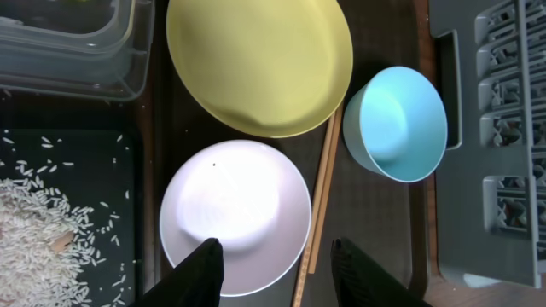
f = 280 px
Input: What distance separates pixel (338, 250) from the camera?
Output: 0.089 m.
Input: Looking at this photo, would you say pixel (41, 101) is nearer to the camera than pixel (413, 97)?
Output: Yes.
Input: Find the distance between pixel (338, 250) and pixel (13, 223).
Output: 0.231 m.
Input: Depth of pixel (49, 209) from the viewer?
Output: 0.205 m.
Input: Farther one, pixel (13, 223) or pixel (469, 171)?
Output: Pixel (469, 171).
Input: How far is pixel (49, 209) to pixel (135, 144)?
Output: 0.076 m.
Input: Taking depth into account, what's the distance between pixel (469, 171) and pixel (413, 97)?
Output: 0.110 m.
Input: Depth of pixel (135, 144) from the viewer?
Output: 0.229 m.
